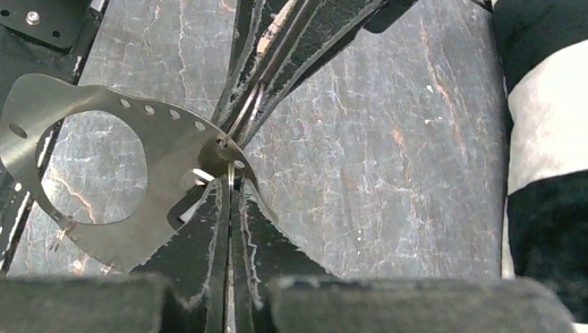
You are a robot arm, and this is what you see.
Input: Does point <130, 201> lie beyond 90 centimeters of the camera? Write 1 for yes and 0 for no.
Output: 0
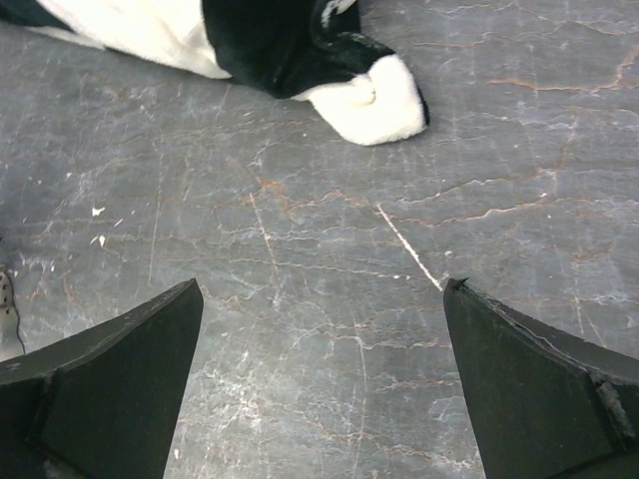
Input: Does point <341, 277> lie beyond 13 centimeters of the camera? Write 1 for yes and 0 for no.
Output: 1
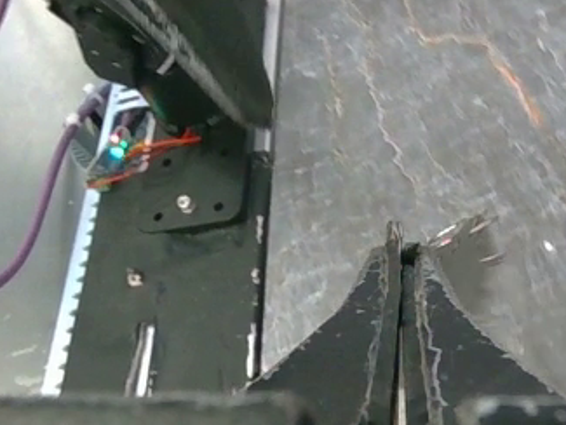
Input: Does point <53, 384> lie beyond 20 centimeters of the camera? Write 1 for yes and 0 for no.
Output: 1
